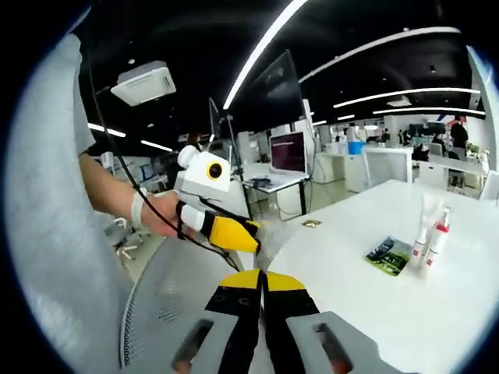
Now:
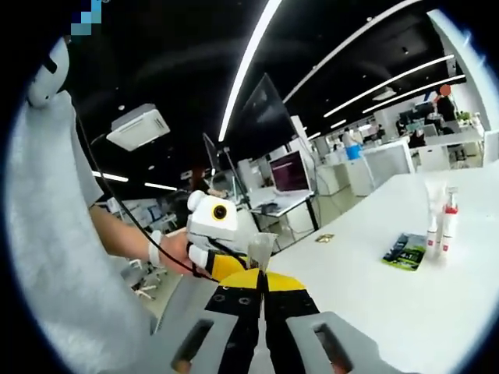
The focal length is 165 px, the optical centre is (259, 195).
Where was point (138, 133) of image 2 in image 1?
[143, 89]
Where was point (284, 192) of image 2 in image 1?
[280, 169]
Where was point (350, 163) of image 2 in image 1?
[349, 157]
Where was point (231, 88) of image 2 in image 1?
[247, 58]
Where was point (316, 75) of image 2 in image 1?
[337, 65]
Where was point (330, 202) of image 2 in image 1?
[322, 190]
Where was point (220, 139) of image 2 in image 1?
[225, 107]
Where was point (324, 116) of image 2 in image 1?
[334, 106]
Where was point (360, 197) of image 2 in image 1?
[352, 192]
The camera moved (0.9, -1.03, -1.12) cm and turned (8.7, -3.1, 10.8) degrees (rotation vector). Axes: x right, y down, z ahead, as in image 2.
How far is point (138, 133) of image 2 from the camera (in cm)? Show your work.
Same point in image 1: (143, 89)
Lens distortion: too large to triangulate
Depth by eye: about 189.9 cm
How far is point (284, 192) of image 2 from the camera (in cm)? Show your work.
Same point in image 1: (280, 169)
Lens distortion: small
Without the rotation = (280, 169) rotated by (-8.7, 3.1, -10.8) degrees = (286, 190)
Parallax in x = 286 - 284 = 2 px, too small to triangulate
Depth by eye: about 103.8 cm
